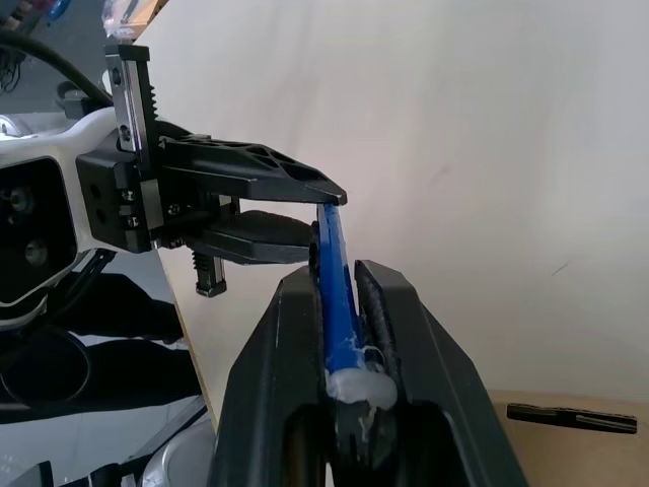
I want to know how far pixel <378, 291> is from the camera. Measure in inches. 3.0 inches
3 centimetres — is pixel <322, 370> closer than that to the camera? No
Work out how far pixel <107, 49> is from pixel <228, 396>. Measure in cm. 12.8 centimetres
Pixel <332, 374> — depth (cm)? 6.2 centimetres
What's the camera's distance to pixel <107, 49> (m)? 0.133 metres
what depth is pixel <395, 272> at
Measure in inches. 3.4 inches
